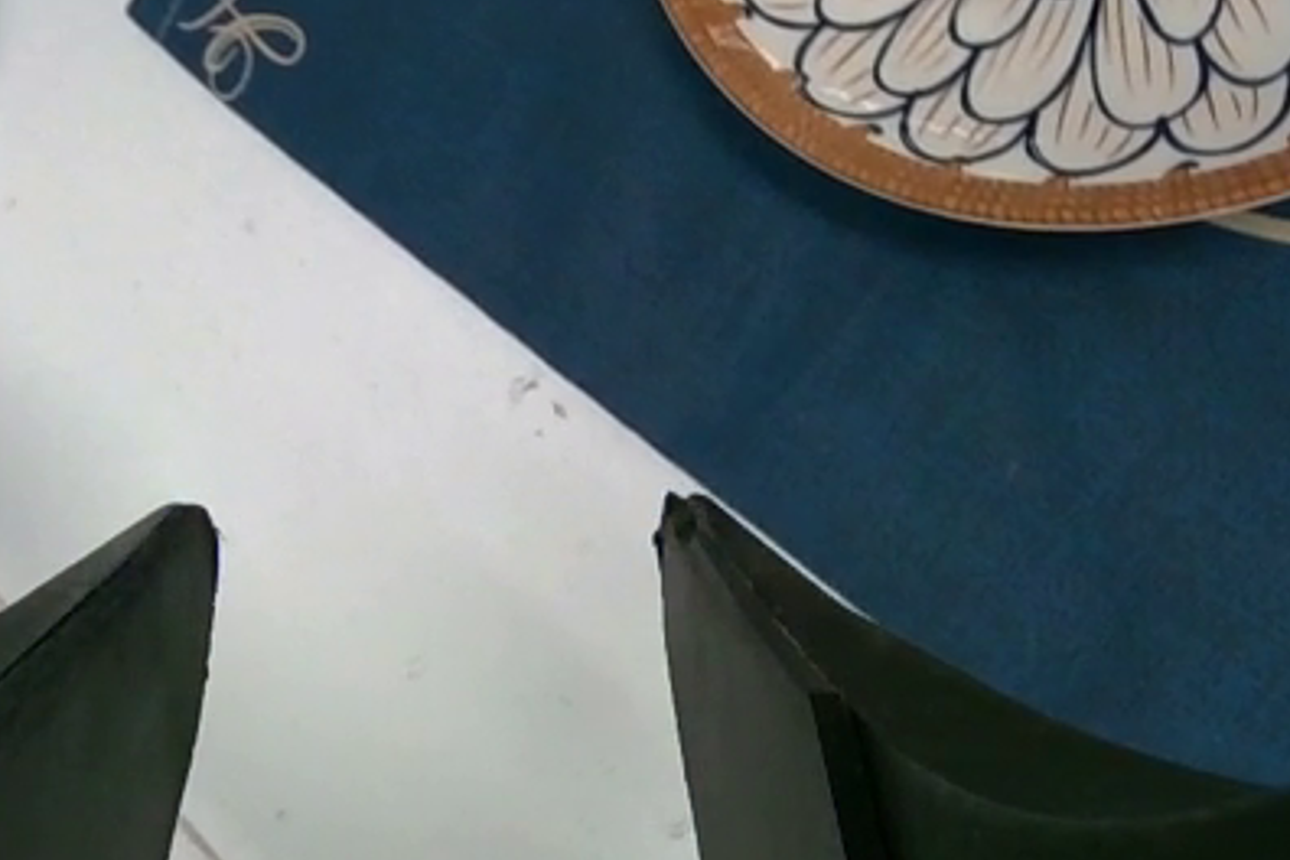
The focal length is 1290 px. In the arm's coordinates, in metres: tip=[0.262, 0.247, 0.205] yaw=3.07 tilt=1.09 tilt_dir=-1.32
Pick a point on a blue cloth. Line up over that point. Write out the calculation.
Blue cloth: at (1180, 483)
Spot straight below the gripper: (851, 522)
Error right in the picture ~ 0.069 m
Error up in the picture ~ 0.007 m
Picture right, in the arm's axes = (cos(yaw), sin(yaw)) = (cos(3.07), sin(3.07)) = (-0.997, 0.072)
Picture up, in the arm's axes = (-sin(yaw), cos(yaw)) = (-0.072, -0.997)
Move = error right * picture right + error up * picture up = 0.069 * (-0.997, 0.072) + 0.007 * (-0.072, -0.997) = (-0.069, -0.002) m
Goal = tip + move = (0.262, 0.247) + (-0.069, -0.002) = (0.193, 0.245) m
Distance to move = sqrt((-0.069)**2 + (-0.002)**2) = 0.069 m
Already lined up (within 0.02 m)? 0.069 >= 0.02, so no
